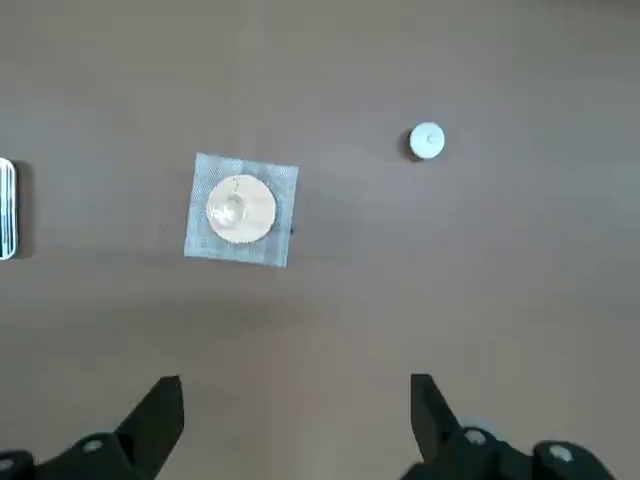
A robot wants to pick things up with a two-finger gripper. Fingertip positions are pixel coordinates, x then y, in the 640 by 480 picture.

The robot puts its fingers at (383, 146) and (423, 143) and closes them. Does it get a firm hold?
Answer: No

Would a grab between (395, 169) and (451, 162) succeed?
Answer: No

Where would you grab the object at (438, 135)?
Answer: [[410, 123], [432, 164]]

